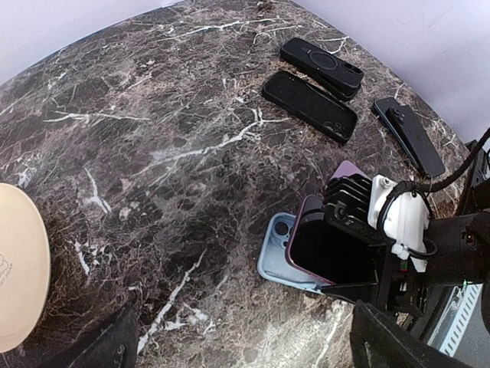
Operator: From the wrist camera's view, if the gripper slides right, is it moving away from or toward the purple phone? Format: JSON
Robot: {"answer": "toward"}
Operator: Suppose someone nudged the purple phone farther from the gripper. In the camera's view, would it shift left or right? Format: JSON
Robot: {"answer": "right"}
